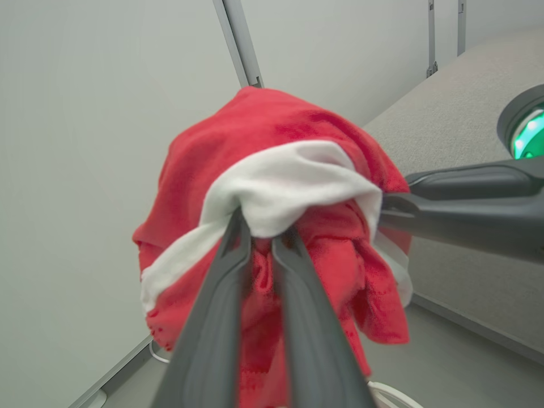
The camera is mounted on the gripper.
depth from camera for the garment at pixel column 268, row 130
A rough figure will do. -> 104 millimeters
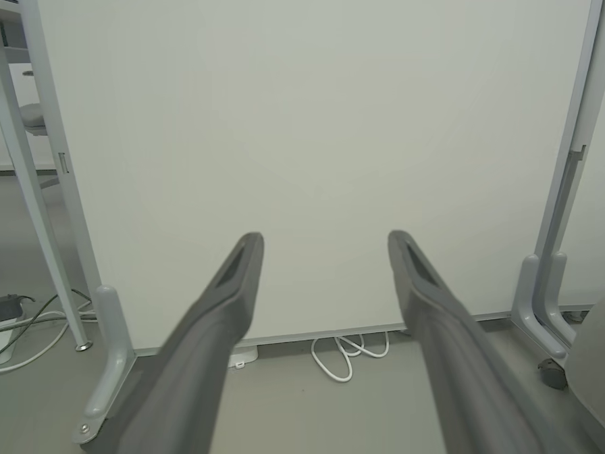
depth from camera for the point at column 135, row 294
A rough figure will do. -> 718 millimeters
